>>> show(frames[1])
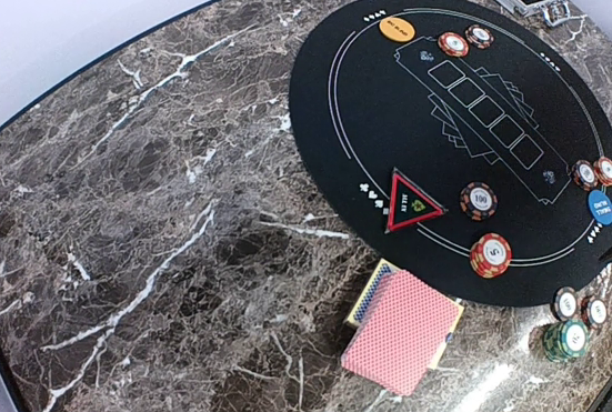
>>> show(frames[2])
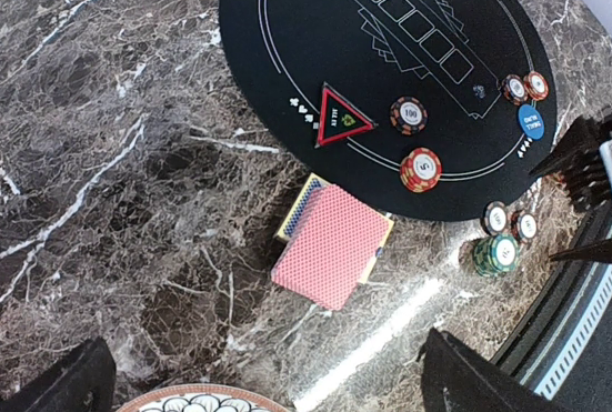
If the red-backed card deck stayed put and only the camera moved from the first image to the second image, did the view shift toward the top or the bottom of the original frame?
the bottom

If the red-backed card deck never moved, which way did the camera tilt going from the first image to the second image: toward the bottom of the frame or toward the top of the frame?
toward the bottom of the frame

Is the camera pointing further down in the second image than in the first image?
yes

